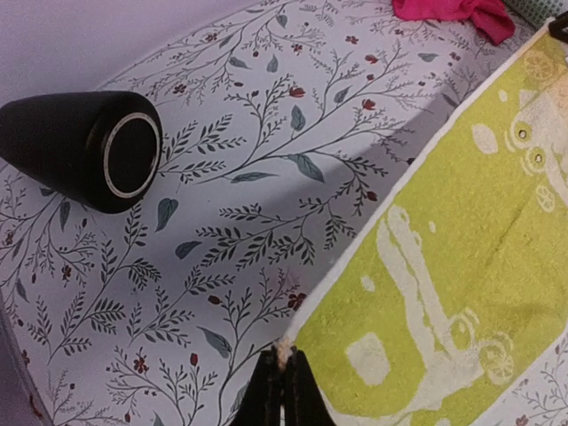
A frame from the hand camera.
Let me know the depth of the spot at <105, 226>. -> The depth at the spot at <105, 226> is 246 millimeters.
Range to the spot at <338, 207>? -> The depth at the spot at <338, 207> is 248 millimeters.
How far from the camera would you say the spot at <203, 67> is? -> From the viewpoint of this photo, the spot at <203, 67> is 311 millimeters away.
Is the camera closer to the spot at <246, 137> than to the spot at <42, 161>? (Y/N) -> N
